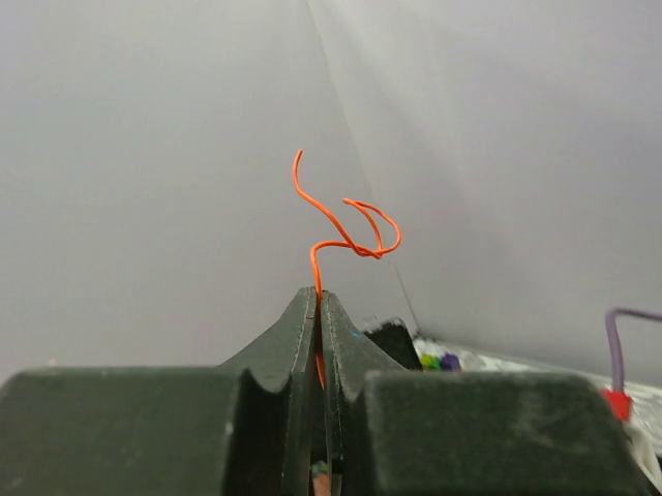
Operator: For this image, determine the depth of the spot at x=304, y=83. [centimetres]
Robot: 83.4 centimetres.
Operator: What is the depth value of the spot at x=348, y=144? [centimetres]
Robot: 92.5 centimetres.
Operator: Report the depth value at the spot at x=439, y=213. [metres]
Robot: 0.890 metres.
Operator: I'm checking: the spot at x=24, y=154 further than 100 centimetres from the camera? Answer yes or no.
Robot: No.
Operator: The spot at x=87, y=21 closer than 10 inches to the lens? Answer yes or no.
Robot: No.
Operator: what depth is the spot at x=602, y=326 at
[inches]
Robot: 30.2 inches.
